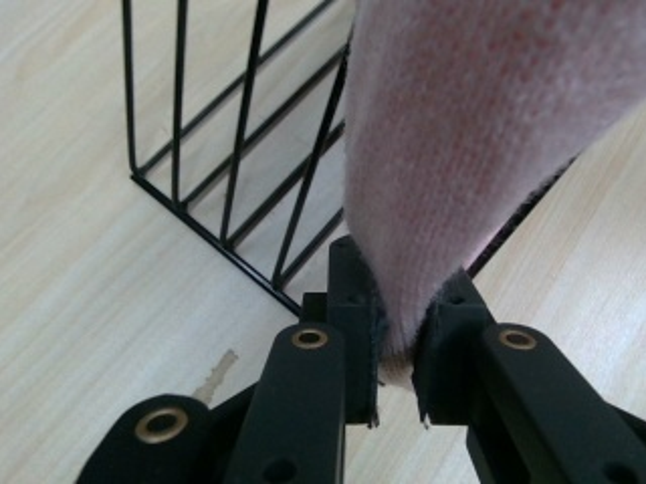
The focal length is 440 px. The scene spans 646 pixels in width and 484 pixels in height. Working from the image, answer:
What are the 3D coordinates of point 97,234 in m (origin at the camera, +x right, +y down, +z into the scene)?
(-0.112, -0.004, 0.225)

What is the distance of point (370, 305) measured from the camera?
0.264 feet

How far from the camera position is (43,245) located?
0.737 ft

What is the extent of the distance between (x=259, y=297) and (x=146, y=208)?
0.076 m

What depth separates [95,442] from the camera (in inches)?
7.61

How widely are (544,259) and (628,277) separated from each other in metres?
0.042

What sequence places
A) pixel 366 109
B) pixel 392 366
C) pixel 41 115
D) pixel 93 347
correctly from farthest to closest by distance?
pixel 41 115 → pixel 93 347 → pixel 392 366 → pixel 366 109

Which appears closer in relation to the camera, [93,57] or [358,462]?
[358,462]

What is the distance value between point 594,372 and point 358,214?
17.3cm

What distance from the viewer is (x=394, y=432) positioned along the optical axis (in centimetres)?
18.9

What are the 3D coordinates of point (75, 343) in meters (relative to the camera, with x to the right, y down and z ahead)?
(-0.114, 0.047, 0.208)

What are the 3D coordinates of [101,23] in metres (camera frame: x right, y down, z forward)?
(-0.135, -0.134, 0.274)

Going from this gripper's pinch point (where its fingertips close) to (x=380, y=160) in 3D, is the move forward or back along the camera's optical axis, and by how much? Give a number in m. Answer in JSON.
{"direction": "back", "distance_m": 0.040}

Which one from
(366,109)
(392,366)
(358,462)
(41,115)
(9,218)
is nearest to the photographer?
(366,109)

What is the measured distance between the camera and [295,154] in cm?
23.6

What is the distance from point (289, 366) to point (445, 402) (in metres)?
0.033

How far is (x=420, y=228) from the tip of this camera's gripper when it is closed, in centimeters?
4.1

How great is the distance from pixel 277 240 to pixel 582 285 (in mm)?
151

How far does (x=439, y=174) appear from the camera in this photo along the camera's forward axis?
2.58 inches

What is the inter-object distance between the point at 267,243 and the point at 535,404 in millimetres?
174

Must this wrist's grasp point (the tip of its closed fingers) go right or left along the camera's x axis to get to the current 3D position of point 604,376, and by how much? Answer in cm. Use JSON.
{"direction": "right", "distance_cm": 11.3}

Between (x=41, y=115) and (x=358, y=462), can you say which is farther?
(x=41, y=115)

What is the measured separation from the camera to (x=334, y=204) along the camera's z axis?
225 mm

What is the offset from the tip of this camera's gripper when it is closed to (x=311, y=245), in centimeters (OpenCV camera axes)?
(-2.1, -0.6, 10.3)

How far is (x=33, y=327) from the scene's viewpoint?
0.692 feet

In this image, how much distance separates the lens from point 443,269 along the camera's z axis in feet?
0.248

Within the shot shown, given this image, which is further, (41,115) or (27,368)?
(41,115)
